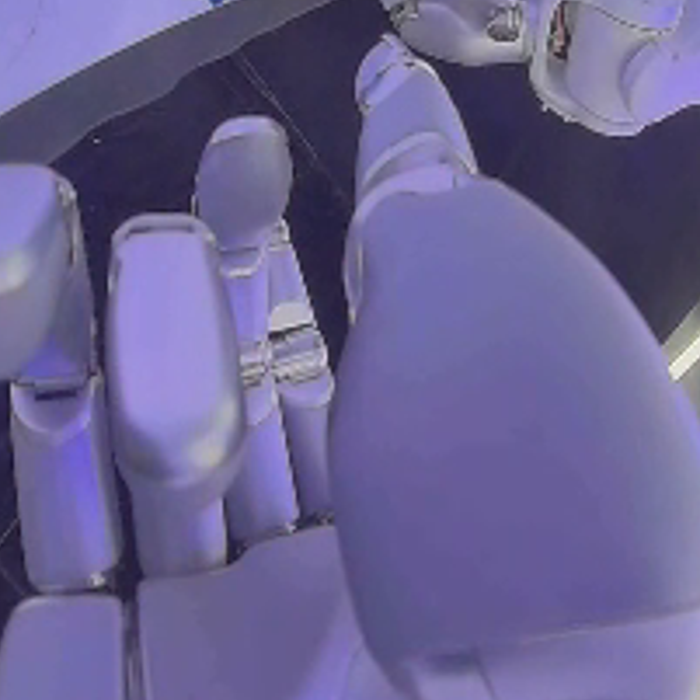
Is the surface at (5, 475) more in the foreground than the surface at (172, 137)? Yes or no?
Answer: yes
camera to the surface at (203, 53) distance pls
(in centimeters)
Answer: The depth is 33.4 centimeters.
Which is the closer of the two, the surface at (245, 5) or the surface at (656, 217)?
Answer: Pretty sure it's the surface at (245, 5).
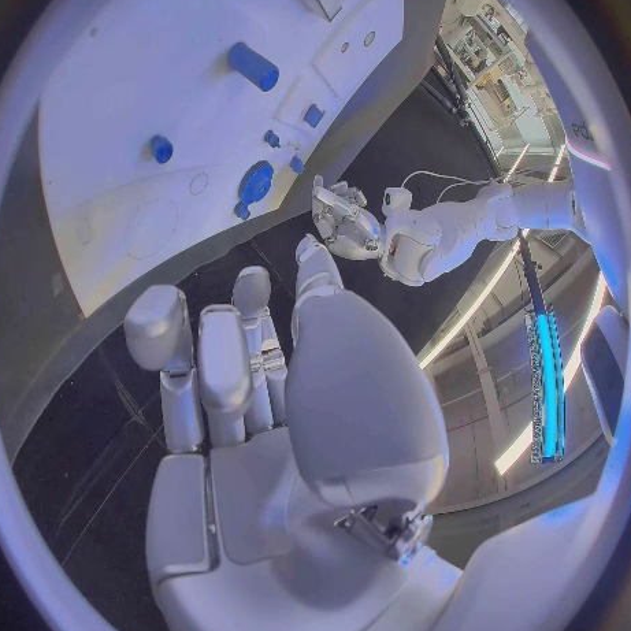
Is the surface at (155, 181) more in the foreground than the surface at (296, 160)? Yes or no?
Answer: yes
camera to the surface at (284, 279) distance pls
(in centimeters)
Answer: The depth is 87.7 centimeters.
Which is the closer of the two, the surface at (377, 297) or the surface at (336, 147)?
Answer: Pretty sure it's the surface at (336, 147).
